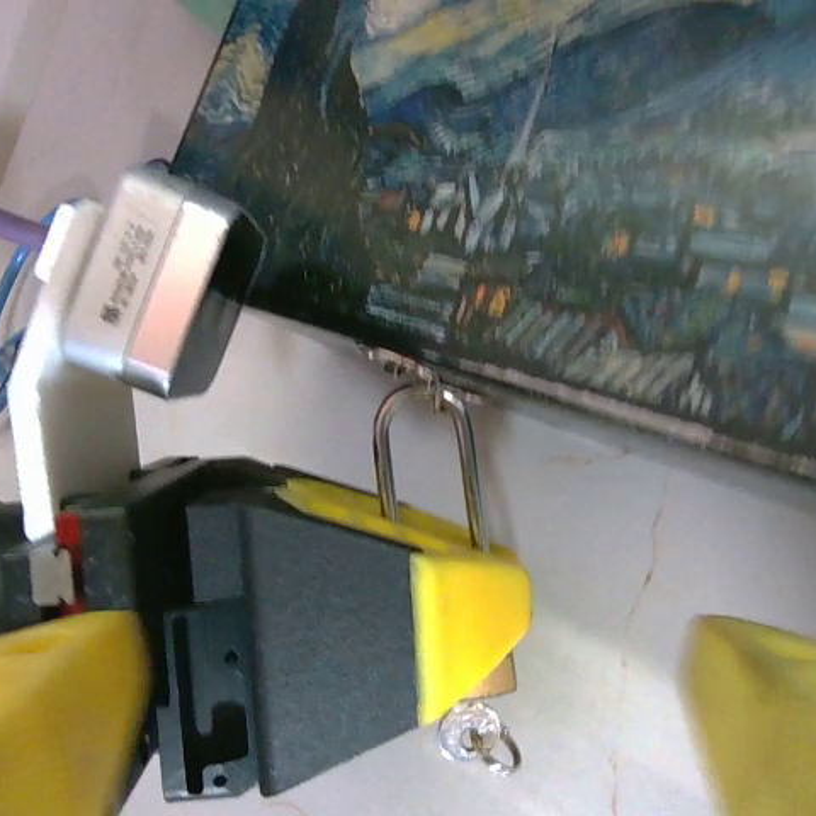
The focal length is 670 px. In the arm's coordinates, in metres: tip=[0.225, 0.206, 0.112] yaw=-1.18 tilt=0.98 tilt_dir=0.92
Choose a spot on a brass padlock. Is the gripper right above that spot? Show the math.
Brass padlock: at (504, 675)
Where the gripper would land: (653, 643)
Gap right in the picture ~ -0.024 m
Gap up in the picture ~ -0.008 m
Picture right, in the arm's axes = (cos(yaw), sin(yaw)) = (cos(-1.18), sin(-1.18)) = (0.381, -0.925)
Picture up, in the arm's axes = (-sin(yaw), cos(yaw)) = (0.925, 0.381)
Move = gap right * picture right + gap up * picture up = -0.024 * (0.381, -0.925) + (-0.008) * (0.925, 0.381) = (-0.017, 0.019) m
New position = tip + move = (0.225, 0.206) + (-0.017, 0.019) = (0.208, 0.225) m
Length of the move = sqrt((-0.017)**2 + 0.019**2) = 0.025 m
Lined up (within 0.02 m)? 0.025 >= 0.02, so no
